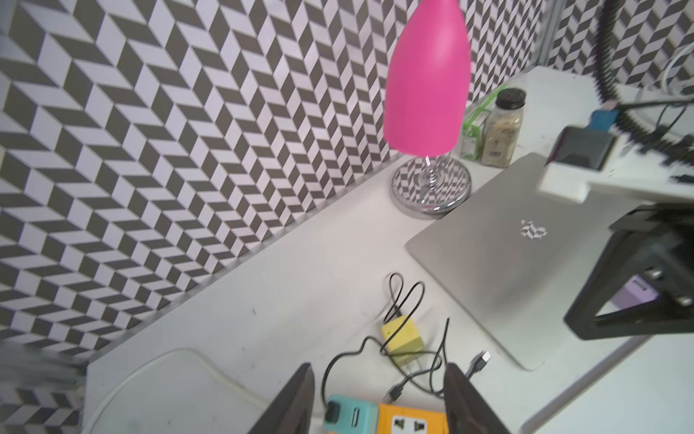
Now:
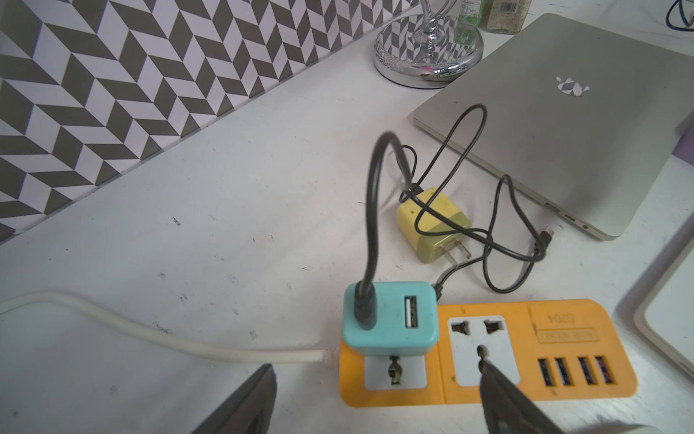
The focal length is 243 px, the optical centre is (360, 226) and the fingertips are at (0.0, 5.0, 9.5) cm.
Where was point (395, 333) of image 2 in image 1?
[347, 426]
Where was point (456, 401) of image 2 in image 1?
out of view
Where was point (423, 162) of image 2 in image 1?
[405, 289]
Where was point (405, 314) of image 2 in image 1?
[352, 418]
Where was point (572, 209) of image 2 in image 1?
[504, 342]
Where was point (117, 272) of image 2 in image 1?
[221, 342]
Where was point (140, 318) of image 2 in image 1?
[231, 376]
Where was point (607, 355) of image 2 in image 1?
out of view
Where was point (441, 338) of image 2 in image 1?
[381, 429]
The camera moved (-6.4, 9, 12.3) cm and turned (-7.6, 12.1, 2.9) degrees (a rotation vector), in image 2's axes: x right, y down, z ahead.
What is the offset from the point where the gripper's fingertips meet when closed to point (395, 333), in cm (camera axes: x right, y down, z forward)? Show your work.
Match in image 1: (347, 426)
Lens distortion: small
Corrected for the turn = (347, 426) rotated by (7.6, -12.1, -2.9) degrees = (307, 383)
Disparity in x = 307 - 395 = -88 px
Pixels from centre = 307 - 360 = -53 px
Depth = (focal length * move right - pixels from centre * move ahead) / disparity = (243 * (-6.4) - (-53) * 12.3) / (-88) = (-1555.2 - (-651.9)) / (-88) = -903.3 / (-88) = 10.3 cm
Right of the camera: about 1.5 cm
Down from the camera: about 4.2 cm
Offset = (right, down, depth) - fingertips = (1.5, 4.2, 10.3) - (0.0, 5.0, 9.5) = (1.5, -0.8, 0.8) cm
Would closing now pinch that exact spot? maybe
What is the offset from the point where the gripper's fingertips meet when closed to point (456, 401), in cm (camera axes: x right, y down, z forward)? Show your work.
Match in image 1: out of view, so can't triangulate
Estimated depth: about 12.8 cm
Right of the camera: about 5.0 cm
Down from the camera: about 8.6 cm
Offset = (right, down, depth) - fingertips = (5.0, 8.6, 12.8) - (0.0, 5.0, 9.5) = (5.0, 3.6, 3.3) cm
Would closing now pinch that exact spot? no
